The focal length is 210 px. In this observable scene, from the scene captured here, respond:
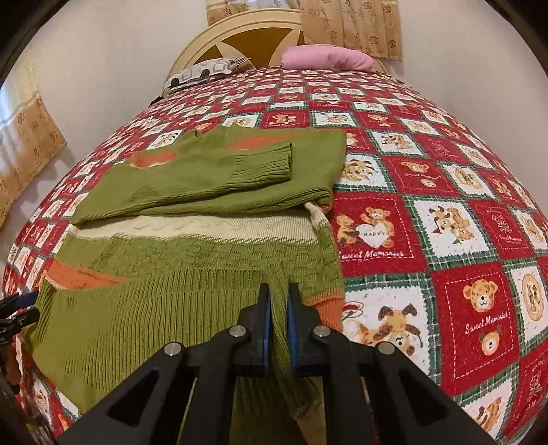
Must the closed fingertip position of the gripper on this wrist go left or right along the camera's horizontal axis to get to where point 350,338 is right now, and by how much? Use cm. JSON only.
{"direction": "right", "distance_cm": 3.8}

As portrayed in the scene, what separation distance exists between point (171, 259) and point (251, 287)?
0.07 m

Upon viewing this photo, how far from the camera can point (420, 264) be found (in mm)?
115

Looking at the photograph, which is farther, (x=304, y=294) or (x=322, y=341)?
(x=304, y=294)

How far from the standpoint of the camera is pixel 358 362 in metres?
0.06

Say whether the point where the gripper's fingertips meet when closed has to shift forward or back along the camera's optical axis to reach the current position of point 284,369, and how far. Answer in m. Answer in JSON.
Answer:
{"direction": "back", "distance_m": 0.042}

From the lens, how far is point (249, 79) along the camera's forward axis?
74.4 cm

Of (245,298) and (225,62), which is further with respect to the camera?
(225,62)

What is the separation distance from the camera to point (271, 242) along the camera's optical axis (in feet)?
0.46

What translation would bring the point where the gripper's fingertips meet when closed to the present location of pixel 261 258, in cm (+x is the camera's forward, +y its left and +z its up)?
(0.3, 1.0, 2.1)

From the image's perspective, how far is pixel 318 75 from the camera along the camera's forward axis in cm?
66.2

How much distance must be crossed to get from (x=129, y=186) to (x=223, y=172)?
0.14 metres

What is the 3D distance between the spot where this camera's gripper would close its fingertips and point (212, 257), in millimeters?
50

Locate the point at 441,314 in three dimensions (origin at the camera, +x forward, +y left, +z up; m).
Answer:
(0.091, -0.100, -0.049)

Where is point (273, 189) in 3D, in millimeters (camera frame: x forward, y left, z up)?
(165, 2, 36)

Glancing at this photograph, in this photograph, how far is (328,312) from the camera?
10.1 centimetres

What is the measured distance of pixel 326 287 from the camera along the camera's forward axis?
0.11 meters

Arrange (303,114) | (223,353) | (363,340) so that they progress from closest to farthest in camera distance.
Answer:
(223,353) → (363,340) → (303,114)

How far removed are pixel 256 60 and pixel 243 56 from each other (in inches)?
4.02

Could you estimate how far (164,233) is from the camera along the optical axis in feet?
0.52

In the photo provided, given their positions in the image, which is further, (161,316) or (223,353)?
(161,316)

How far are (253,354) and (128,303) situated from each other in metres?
0.11

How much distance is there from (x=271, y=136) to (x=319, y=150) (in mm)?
79

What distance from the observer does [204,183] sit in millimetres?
183

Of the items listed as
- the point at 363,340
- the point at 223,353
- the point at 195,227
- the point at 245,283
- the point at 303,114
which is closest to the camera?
the point at 223,353

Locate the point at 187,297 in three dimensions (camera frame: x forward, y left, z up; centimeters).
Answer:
(11.9, 5.5, -4.0)

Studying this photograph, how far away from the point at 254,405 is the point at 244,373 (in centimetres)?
3.6
